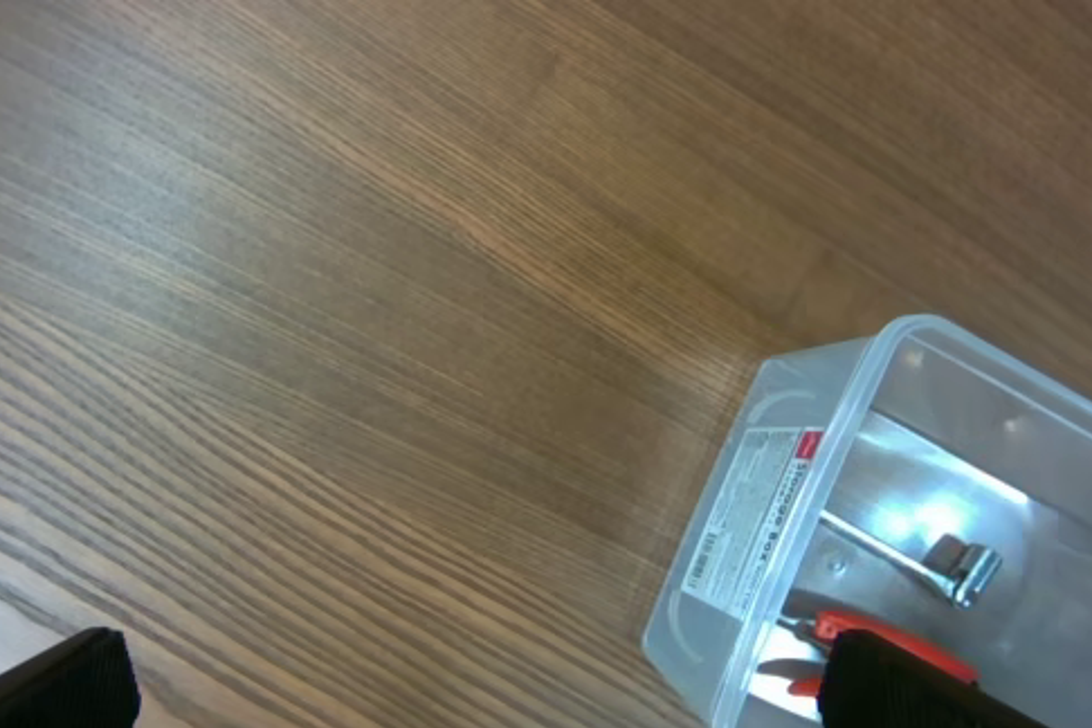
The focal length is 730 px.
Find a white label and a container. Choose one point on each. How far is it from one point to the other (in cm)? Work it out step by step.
White label: pixel (769, 468), depth ≈ 30.1 cm
Container: pixel (904, 434), depth ≈ 37.5 cm
Offset in the image plane ≈ 10.0 cm
Depth offset = 37.5 - 30.1 = 7.4 cm
Distance = √(offset in the image plane² + depth offset²) = √(10.0² + 7.4²) = 12.4 cm
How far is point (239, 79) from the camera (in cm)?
31.3
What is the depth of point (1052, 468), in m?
0.365
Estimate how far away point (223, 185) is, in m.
0.312
